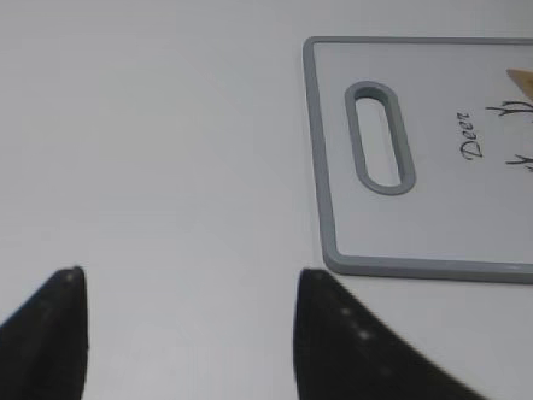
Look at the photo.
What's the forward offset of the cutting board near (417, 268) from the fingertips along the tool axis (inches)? 8.7 in
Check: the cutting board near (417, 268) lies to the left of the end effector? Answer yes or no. no
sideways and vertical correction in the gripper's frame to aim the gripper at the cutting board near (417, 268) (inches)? right: 5.7 in, down: 4.8 in
